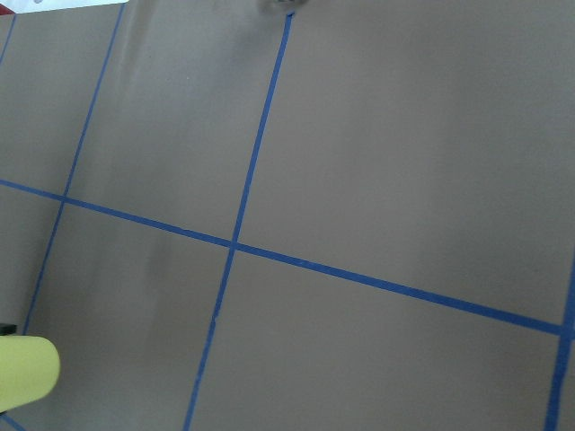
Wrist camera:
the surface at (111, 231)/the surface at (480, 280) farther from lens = surface at (111, 231)
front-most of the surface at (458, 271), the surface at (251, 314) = surface at (458, 271)
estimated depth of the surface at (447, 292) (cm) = 44.3
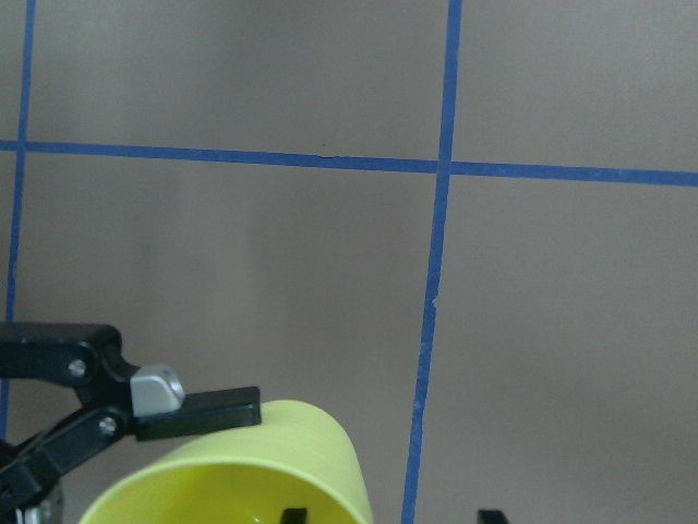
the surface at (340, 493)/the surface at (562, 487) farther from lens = surface at (562, 487)
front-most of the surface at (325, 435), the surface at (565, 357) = surface at (325, 435)
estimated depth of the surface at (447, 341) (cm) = 38.7
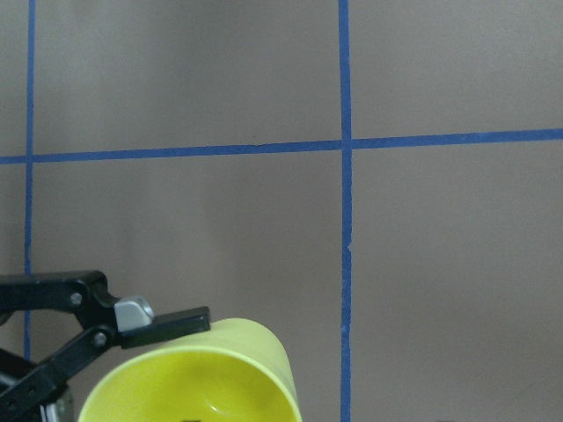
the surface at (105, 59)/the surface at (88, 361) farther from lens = surface at (105, 59)
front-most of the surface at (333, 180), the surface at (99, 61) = surface at (333, 180)
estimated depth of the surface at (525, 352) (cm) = 36.3
